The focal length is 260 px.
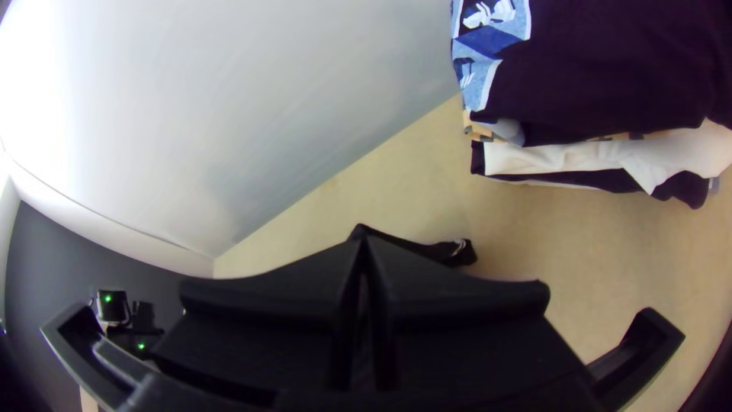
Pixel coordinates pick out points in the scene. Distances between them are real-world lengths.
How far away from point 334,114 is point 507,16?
423mm

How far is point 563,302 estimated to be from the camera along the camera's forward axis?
0.184 m

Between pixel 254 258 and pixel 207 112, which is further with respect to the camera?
pixel 254 258

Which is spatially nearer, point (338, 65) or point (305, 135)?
point (338, 65)

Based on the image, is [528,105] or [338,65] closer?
[528,105]

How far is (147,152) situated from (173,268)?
120.0 centimetres

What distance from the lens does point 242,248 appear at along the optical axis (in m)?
0.640

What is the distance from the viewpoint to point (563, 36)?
112mm

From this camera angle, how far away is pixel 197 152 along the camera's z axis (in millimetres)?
536

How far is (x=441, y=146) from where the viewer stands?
1.183 feet

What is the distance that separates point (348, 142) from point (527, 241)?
44.8cm

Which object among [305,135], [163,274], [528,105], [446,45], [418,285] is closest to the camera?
[418,285]

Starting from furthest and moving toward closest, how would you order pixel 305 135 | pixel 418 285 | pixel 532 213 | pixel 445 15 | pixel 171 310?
pixel 171 310 > pixel 305 135 > pixel 445 15 > pixel 532 213 > pixel 418 285

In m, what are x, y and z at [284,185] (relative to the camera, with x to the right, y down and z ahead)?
(-0.226, 0.028, 0.694)

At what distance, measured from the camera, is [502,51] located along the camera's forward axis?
151 mm

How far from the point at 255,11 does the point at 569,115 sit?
425 millimetres

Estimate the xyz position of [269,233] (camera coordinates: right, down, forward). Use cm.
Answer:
(-22.6, 13.7, 57.1)

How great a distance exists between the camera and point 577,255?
19.4 centimetres

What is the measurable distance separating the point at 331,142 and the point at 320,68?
0.635 feet

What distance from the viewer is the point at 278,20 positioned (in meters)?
0.351

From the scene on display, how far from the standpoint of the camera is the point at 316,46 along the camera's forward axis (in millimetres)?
404

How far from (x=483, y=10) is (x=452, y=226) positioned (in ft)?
0.792

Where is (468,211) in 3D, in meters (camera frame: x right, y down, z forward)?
(0.124, 0.045, 0.300)
